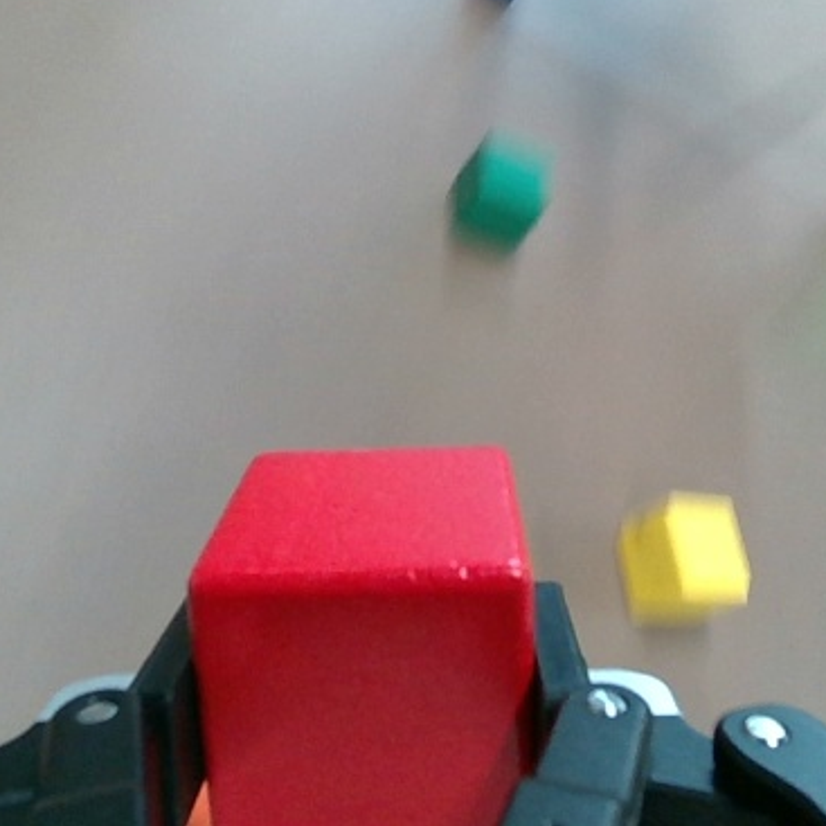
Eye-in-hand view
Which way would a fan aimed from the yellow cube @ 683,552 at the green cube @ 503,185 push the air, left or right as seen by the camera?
Left
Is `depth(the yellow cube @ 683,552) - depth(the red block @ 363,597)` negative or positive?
Positive
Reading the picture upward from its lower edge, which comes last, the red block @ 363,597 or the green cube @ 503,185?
The green cube
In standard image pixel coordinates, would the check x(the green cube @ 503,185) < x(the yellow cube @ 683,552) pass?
Yes
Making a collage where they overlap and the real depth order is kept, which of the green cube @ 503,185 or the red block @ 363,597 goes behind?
The green cube
